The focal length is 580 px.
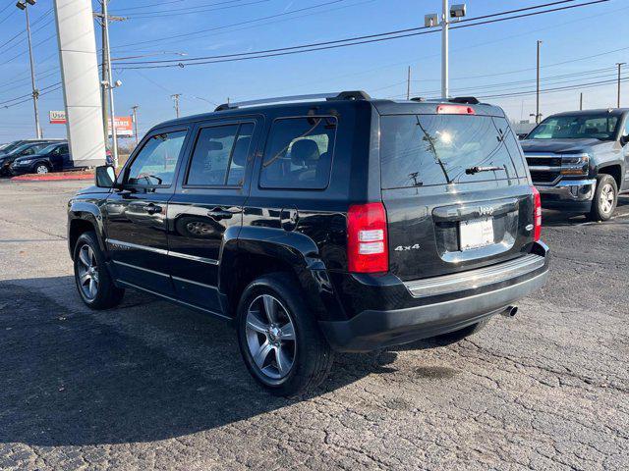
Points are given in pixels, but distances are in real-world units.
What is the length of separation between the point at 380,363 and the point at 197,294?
146 cm

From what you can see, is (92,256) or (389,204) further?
(92,256)

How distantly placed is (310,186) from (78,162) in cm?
2967

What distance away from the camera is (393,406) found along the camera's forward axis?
141 inches

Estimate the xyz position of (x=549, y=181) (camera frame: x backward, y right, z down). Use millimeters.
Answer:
(-9867, 3972, -920)

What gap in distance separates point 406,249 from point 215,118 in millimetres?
1921

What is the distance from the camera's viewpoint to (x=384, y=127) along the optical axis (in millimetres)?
3398

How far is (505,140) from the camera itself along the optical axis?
4191mm

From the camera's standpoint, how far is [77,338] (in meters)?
5.01

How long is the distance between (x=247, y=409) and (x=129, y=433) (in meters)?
0.70

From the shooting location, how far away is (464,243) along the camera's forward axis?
3.63 meters

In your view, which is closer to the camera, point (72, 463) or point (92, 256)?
point (72, 463)

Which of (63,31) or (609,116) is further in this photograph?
(63,31)

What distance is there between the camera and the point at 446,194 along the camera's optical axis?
357cm

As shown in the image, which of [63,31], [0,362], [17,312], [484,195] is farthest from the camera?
[63,31]

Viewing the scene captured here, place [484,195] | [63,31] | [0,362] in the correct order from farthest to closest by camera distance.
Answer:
[63,31], [0,362], [484,195]

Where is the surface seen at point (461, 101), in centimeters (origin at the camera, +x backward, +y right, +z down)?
(-408, 103, -94)

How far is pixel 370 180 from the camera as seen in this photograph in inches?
129

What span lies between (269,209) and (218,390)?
1.26 metres

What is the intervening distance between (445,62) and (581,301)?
17.7 meters

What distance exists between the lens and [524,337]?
15.6ft

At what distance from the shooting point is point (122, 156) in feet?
157

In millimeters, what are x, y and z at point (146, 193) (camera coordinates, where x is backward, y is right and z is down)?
(-4930, -1413, -352)
